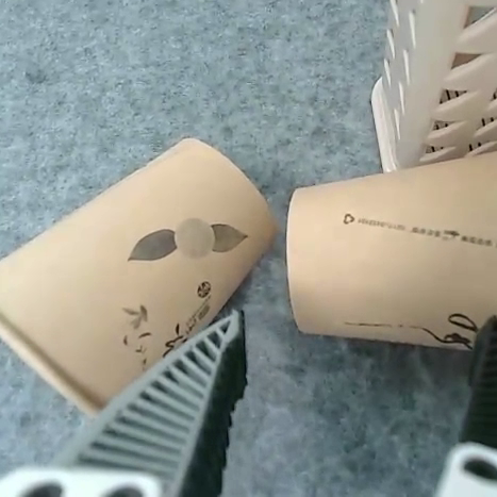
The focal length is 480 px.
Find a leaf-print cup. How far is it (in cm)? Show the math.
Pixel: (118, 295)
Opposite edges: (17, 354), (243, 174)
Span in the image = sqrt((243 - 17)^2 + (354 - 174)^2) = 289 px
Real span: about 8.3 cm
Distance from the camera = focal length * real span / span in the image = 480 * 8.3 / 289 = 13.8 cm
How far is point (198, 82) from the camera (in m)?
0.222
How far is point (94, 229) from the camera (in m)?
0.142
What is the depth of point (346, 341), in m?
0.174
